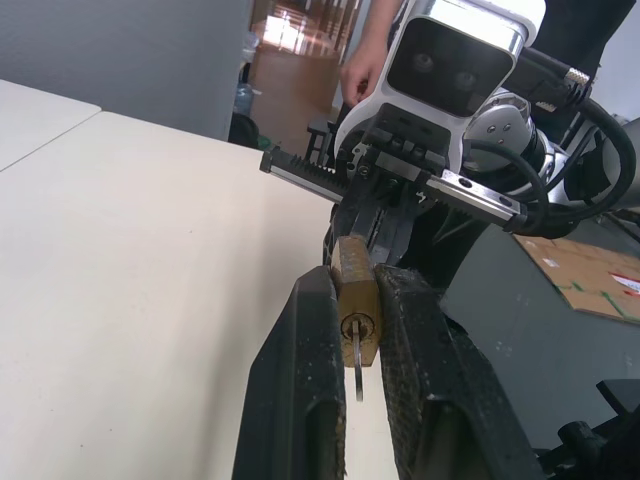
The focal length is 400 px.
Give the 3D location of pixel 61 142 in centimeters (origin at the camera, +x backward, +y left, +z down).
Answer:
(-46.8, 30.6, -12.5)

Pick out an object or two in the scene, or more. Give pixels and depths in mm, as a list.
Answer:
- brass padlock (357,301): 91 mm

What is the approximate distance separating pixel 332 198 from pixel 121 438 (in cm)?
17.0

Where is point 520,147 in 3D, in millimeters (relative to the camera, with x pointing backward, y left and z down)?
(-256, -132, -65)

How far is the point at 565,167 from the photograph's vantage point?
28.4 centimetres

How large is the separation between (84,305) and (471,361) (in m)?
0.28

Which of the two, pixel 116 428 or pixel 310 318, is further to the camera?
pixel 116 428

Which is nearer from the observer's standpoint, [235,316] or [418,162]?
[418,162]

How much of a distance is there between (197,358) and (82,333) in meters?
0.07

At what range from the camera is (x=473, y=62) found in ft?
0.45

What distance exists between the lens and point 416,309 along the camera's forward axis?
0.241ft

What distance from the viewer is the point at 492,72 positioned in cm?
13.8

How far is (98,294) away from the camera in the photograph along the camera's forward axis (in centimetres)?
28.8

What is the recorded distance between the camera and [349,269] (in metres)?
0.10

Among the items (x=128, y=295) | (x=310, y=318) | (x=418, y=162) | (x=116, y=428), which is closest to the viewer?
(x=310, y=318)

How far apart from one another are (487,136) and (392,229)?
127 mm

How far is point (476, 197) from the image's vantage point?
16.6 cm

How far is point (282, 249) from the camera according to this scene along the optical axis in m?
0.40
